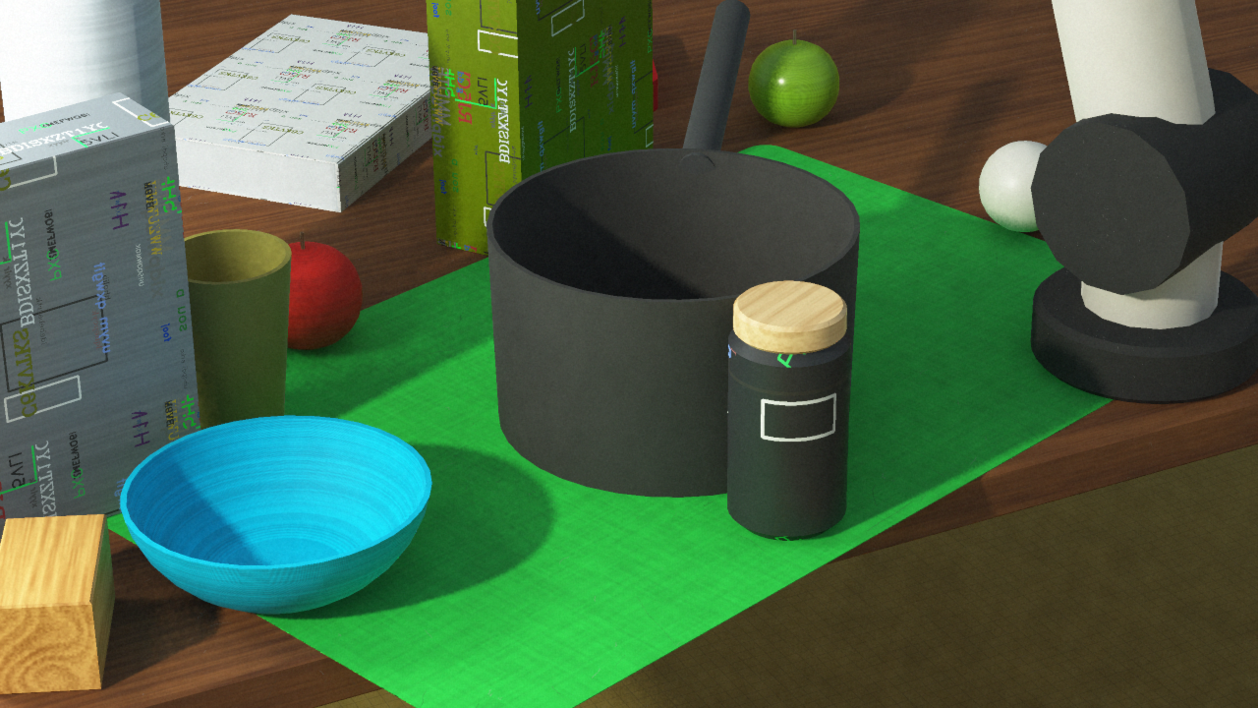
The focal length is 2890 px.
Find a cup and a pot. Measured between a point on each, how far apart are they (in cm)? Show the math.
Cup: at (239, 323), depth ≈ 152.6 cm
Pot: at (650, 238), depth ≈ 165.5 cm
Gap in the image plane ≈ 22.4 cm
Depth gap = 165.5 - 152.6 = 12.9 cm
Total distance = √(gap in the image plane² + depth gap²) = √(22.4² + 12.9²) = 25.8 cm
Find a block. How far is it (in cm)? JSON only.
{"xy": [55, 604], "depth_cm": 133.3}
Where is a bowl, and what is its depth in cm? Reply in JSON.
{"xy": [277, 510], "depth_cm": 148.3}
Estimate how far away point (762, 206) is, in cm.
163.1
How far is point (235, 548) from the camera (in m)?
1.461
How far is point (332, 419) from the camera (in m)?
1.486
